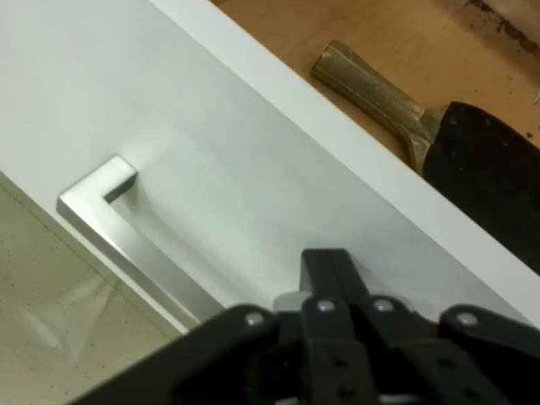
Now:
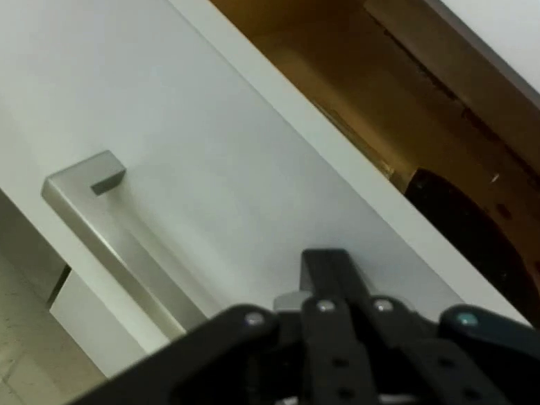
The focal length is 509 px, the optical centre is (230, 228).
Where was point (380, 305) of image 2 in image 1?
on the gripper
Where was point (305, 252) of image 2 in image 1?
on the gripper
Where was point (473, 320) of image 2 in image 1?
on the gripper
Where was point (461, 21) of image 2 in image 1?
out of view
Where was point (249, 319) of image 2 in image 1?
on the gripper
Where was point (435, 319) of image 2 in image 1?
on the gripper
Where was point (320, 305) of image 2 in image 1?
on the gripper
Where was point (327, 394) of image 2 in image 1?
on the gripper
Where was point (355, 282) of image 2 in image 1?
on the gripper
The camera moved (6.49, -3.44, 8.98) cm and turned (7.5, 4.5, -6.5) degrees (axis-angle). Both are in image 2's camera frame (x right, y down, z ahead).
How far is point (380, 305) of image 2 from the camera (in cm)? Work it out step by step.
In image 1: it moves with the camera, so can't triangulate
Estimated depth ≈ 12.7 cm
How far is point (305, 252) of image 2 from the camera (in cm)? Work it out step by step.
In image 1: it moves with the camera, so can't triangulate
Estimated depth ≈ 16.4 cm
